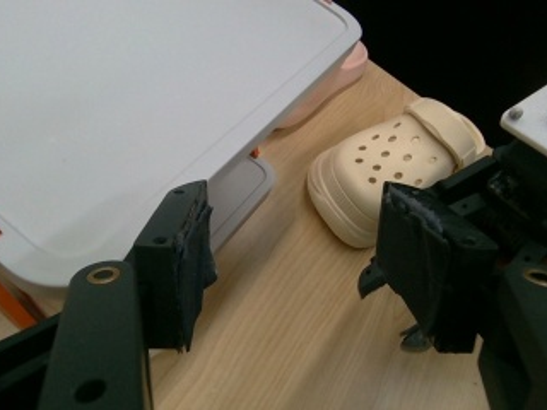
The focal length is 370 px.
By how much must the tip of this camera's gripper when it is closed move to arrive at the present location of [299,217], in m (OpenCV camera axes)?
(0.020, 0.010, 0.252)

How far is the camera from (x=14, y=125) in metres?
0.13

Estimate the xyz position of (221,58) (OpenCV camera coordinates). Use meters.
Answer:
(-0.026, -0.072, 0.183)

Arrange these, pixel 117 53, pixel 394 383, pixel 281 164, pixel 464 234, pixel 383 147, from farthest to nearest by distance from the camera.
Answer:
1. pixel 281 164
2. pixel 383 147
3. pixel 394 383
4. pixel 117 53
5. pixel 464 234

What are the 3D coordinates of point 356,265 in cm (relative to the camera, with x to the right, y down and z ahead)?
(7.8, 5.8, 35.6)

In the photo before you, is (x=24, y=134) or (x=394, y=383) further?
(x=394, y=383)

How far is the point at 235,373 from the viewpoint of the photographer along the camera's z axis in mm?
267

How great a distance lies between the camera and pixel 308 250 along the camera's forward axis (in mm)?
347

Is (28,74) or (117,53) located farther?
(117,53)

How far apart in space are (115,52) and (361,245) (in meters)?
0.27

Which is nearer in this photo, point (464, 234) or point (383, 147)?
point (464, 234)

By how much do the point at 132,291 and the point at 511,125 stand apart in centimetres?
17.5

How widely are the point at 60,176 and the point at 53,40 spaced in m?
0.07

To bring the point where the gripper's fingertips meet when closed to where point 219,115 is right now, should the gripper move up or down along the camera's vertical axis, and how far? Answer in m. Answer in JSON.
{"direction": "up", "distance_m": 0.042}

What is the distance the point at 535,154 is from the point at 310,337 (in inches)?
8.01

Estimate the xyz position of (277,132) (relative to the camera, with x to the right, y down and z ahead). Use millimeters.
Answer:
(4, -82, 419)

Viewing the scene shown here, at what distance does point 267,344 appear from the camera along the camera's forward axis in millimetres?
287

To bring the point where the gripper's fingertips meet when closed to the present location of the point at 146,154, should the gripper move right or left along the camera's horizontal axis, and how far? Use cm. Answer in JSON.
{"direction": "left", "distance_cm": 5.4}

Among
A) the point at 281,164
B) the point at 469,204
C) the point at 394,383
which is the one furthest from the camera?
the point at 281,164

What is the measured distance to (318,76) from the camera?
199 mm

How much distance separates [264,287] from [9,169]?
0.735 feet

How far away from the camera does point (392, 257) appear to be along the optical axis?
0.331 ft

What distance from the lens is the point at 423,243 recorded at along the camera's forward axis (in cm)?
8.6

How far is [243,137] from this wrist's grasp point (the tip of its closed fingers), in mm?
58

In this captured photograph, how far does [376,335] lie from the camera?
32.4 cm

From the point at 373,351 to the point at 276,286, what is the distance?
9.8 centimetres

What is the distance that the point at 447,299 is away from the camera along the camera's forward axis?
0.08 meters
